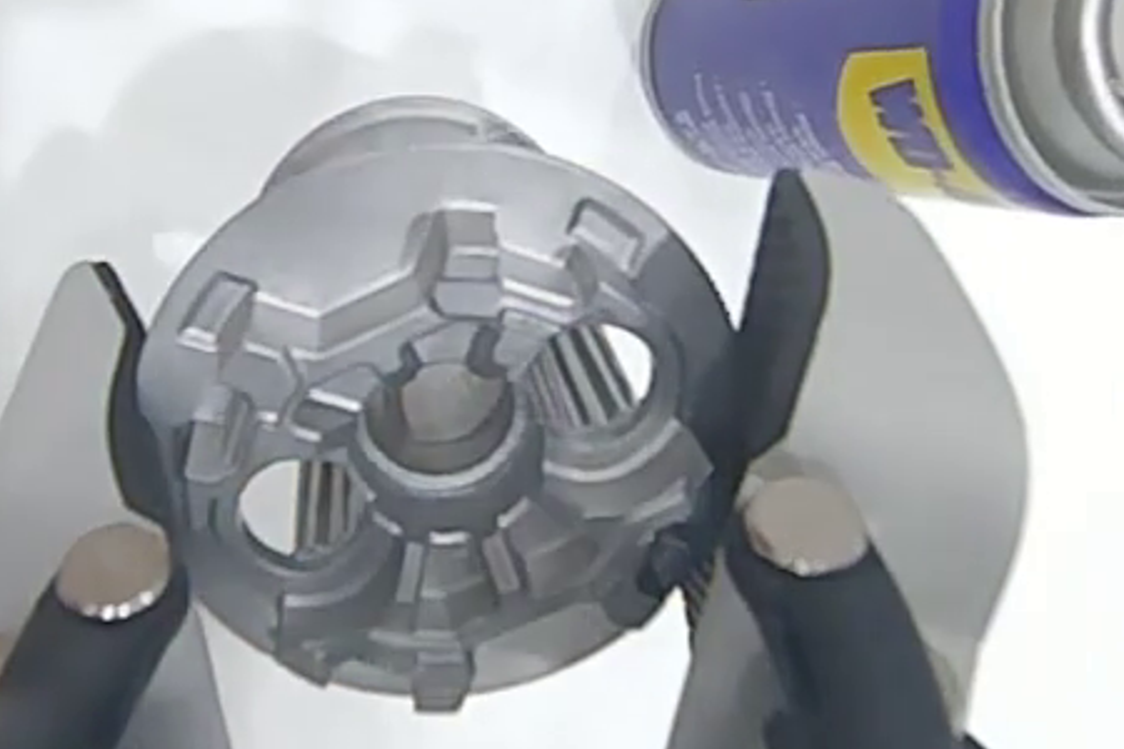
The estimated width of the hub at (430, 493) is 2.1 inches.
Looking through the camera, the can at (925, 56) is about 5.5 inches away.
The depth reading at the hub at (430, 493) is 4.2 inches.
